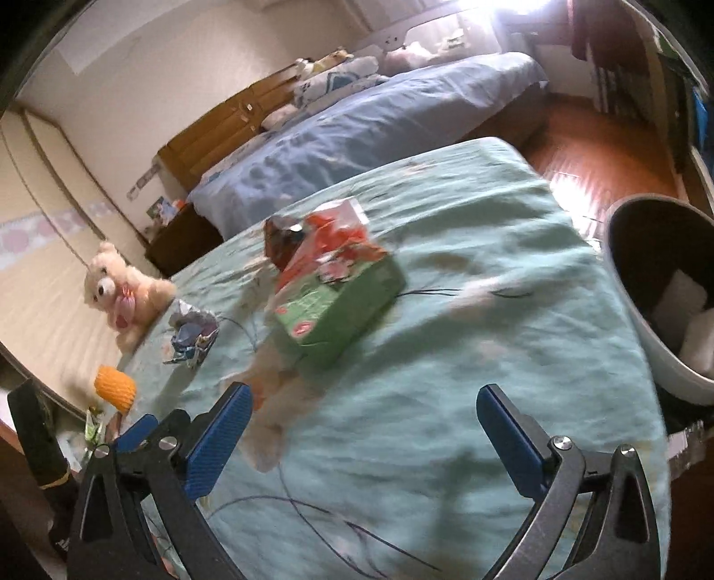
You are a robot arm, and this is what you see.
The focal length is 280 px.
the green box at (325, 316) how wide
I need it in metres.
It measures about 0.07 metres.
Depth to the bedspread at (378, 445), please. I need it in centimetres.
13 centimetres or so.
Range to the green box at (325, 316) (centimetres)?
17 centimetres or so.
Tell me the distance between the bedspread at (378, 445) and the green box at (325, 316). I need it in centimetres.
Around 8 centimetres.
